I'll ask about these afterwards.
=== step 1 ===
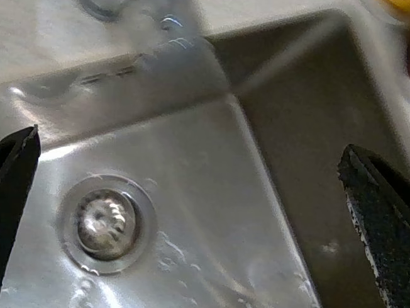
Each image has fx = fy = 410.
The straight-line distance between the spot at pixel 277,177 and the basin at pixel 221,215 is 10.6 cm.
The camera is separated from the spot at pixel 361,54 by 45.8 cm.
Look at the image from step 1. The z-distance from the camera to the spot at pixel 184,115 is 57.3 cm.
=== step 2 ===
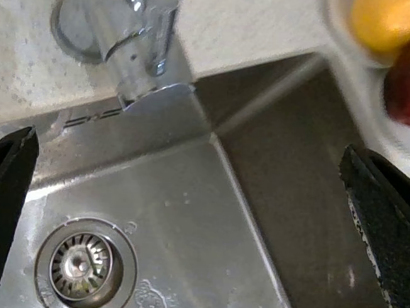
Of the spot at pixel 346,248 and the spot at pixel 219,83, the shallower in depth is the spot at pixel 219,83.
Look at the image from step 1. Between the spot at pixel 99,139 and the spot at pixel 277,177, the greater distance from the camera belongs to the spot at pixel 277,177.
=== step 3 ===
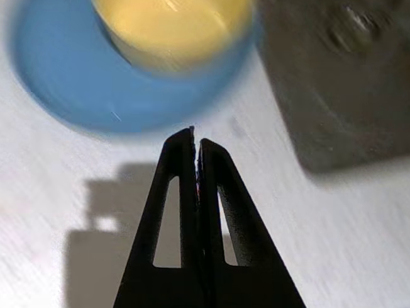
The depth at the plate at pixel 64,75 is 31.8 cm.
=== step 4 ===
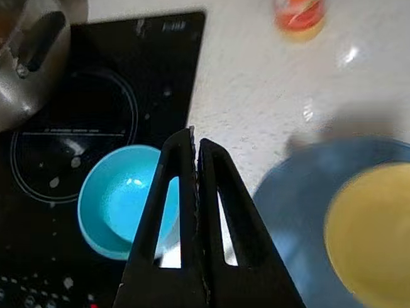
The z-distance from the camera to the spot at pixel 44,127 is 52.3 cm.
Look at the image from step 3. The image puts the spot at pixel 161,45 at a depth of 34.3 cm.
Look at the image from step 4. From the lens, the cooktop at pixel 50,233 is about 46.0 cm away.
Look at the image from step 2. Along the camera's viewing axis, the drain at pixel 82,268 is 45.2 cm out.
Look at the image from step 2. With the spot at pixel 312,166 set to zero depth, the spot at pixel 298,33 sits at -6.7 cm.
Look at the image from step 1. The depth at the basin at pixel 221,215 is 55.4 cm.
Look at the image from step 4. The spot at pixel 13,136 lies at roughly 53.2 cm from the camera.
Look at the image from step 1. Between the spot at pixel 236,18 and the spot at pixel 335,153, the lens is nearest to the spot at pixel 236,18.
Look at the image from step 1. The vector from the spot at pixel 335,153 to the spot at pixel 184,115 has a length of 20.0 cm.
